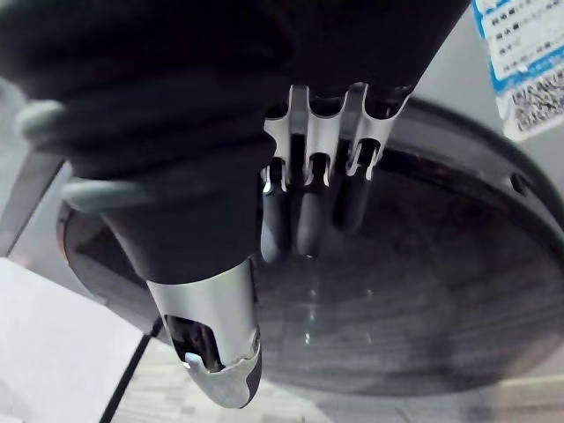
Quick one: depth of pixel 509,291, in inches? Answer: about 7in
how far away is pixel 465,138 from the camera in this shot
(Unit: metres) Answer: about 0.12m
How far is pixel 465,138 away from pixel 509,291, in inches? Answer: about 5in
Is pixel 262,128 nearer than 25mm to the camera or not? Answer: no
